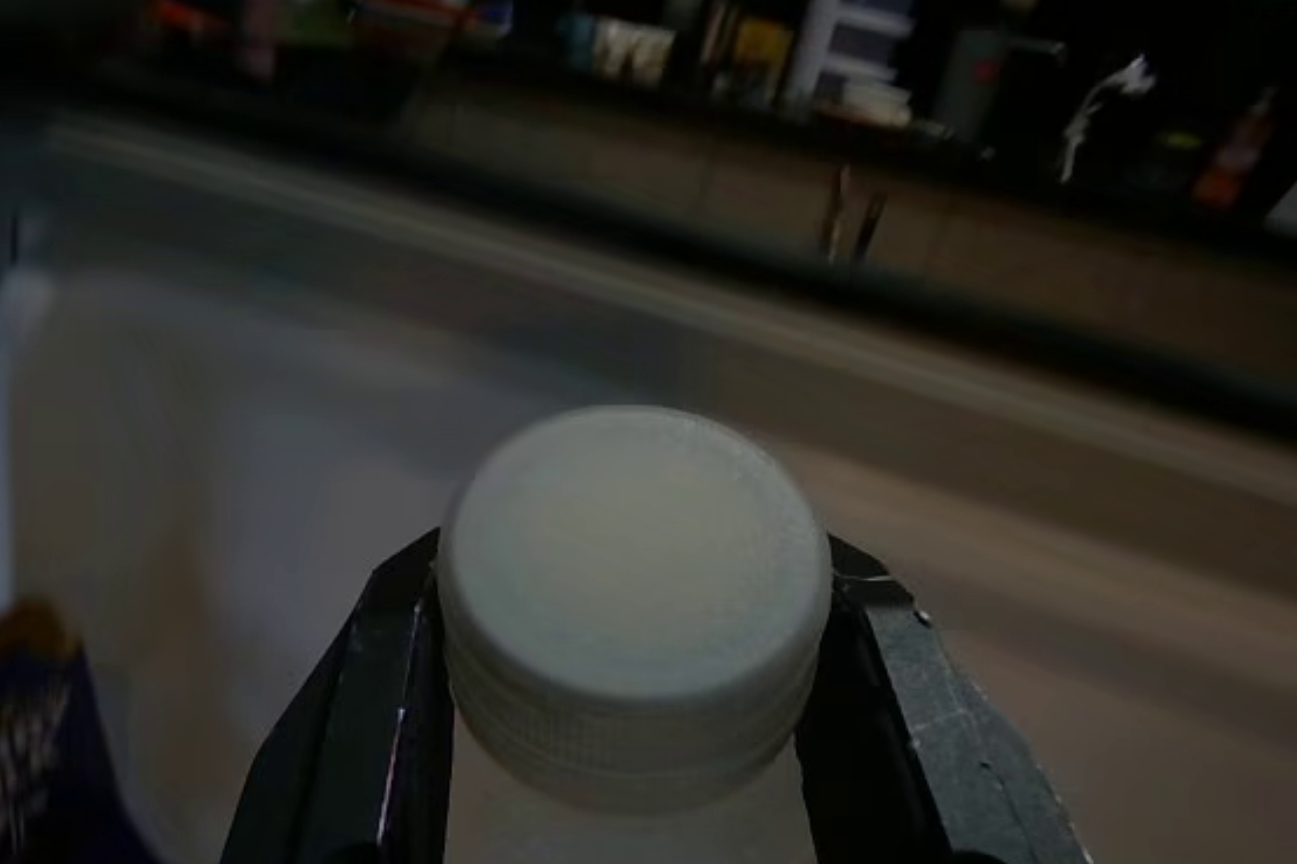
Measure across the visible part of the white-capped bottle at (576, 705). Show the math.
Actual size ≈ 3.0 cm
Endpoints: (456, 705), (801, 707)
Size in pixels = √((801 − 456)² + (707 − 705)²) = 345 px
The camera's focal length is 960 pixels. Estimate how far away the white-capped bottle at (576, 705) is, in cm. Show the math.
Depth = focal length × actual size ÷ size in pixels = 960 × 3.0 ÷ 345 = 8.3 cm
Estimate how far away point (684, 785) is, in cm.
8.1
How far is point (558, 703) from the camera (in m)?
0.08
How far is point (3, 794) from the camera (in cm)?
17.5
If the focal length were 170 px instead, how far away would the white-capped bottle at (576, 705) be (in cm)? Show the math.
Depth = focal length × actual size ÷ size in pixels = 170 × 3.0 ÷ 345 = 1.5 cm
